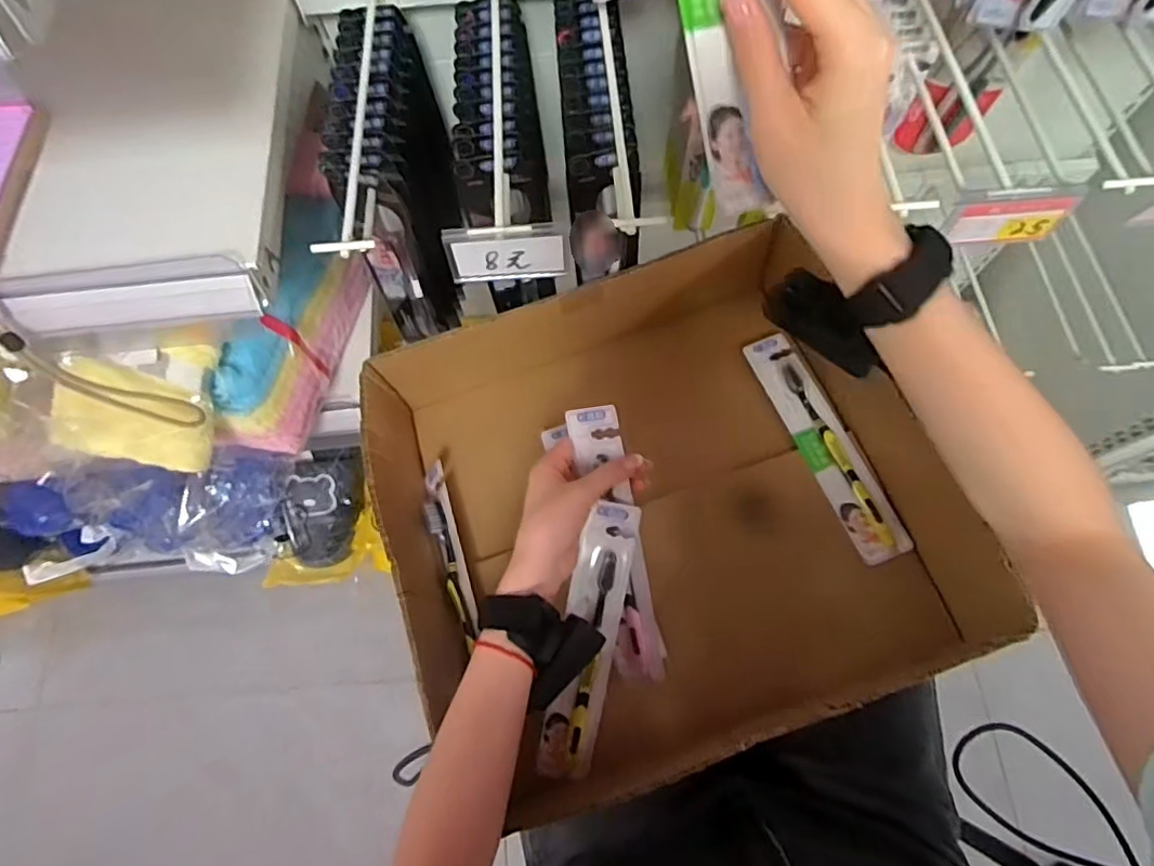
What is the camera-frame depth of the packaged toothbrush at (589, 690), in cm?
50.1
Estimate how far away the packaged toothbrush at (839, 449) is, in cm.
57.8
